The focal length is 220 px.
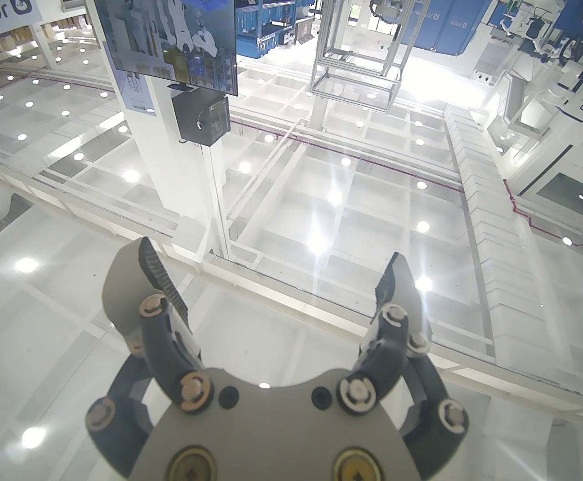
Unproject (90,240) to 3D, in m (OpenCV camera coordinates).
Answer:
(-3.224, -0.037, 3.539)

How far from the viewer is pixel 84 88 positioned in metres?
5.24

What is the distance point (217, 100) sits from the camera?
1546 millimetres

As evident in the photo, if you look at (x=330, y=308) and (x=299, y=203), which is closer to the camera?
(x=330, y=308)

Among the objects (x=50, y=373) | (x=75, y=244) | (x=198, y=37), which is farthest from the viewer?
(x=75, y=244)

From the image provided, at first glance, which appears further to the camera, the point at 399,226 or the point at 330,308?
the point at 399,226

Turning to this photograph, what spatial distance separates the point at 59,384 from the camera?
2385 mm

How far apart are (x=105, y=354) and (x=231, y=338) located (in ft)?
5.21

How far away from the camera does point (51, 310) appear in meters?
2.84

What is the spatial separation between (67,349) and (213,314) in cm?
185.4

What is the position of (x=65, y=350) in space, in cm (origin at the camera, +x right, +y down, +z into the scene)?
(-274.6, 138.0, 255.6)

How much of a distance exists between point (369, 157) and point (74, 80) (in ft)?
25.58

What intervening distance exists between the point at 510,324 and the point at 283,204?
3.66 m

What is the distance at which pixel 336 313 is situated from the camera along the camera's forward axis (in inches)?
102.44

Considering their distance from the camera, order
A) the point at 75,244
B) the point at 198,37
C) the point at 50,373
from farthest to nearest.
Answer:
the point at 75,244 > the point at 50,373 > the point at 198,37

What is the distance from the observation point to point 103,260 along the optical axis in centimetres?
336.6

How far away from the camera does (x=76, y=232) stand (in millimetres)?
3597

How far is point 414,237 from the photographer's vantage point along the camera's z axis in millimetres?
3767

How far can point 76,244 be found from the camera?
11.401ft

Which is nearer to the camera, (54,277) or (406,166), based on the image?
(54,277)

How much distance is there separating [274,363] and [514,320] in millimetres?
3029

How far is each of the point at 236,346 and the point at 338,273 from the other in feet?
5.93

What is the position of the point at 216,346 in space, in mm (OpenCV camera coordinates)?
(-868, 1395, 2878)
